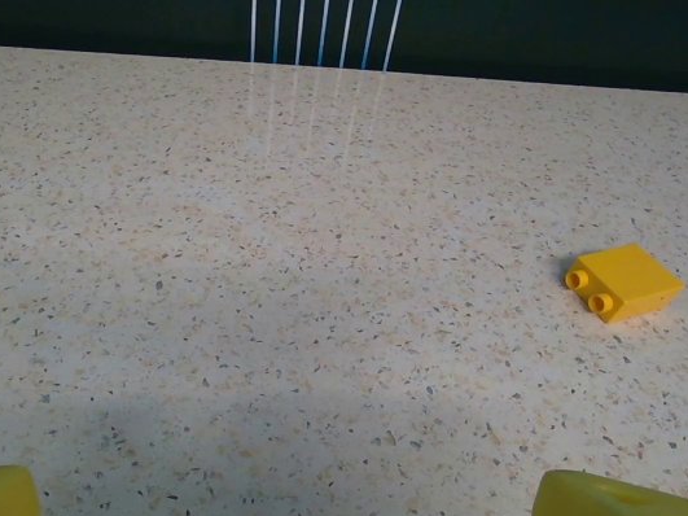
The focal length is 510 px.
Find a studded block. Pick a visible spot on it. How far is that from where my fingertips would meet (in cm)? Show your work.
Where the fingertips would meet: at (284, 495), depth ≈ 9.3 cm
Studded block: at (627, 283), depth ≈ 23.2 cm
Ahead = object depth - fingertip depth = 23.2 - 9.3 = 13.9 cm
Right of the fingertips ≈ 16.2 cm
Down from the fingertips ≈ -4.7 cm
Distance = √(ahead² + right² + down²) = √(13.9² + 16.2² + (-4.7)²) = 21.9 cm
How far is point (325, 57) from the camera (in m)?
0.416
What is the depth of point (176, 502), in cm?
16.8
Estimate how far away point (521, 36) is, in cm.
41.3
